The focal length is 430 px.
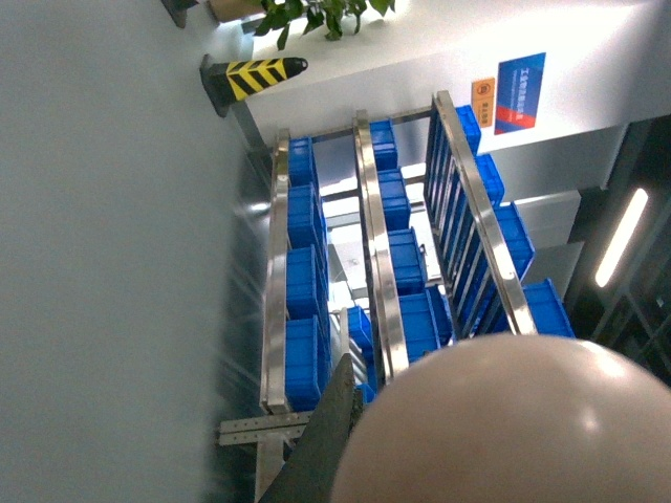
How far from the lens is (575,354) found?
7.6 centimetres

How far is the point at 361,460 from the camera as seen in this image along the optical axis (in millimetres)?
77

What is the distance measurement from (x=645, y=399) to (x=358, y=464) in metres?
0.050

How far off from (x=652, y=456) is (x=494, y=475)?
23 mm

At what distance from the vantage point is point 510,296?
5.701 feet

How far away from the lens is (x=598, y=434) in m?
0.065

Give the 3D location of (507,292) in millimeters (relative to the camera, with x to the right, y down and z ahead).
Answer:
(666, 130, 1749)

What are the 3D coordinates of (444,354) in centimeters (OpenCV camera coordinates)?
(2.0, 1.9, 8.6)

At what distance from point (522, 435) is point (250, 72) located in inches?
108.12

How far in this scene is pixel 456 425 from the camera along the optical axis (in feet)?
0.235

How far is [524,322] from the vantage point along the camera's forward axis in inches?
65.34

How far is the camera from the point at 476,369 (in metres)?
0.078

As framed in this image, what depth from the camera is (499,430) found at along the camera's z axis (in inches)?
2.70

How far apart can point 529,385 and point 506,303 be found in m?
1.786

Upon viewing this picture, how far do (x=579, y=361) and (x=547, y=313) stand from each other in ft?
6.124

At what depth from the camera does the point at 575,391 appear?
7.1 cm

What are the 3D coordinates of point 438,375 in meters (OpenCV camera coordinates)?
(0.018, 0.022, 0.081)
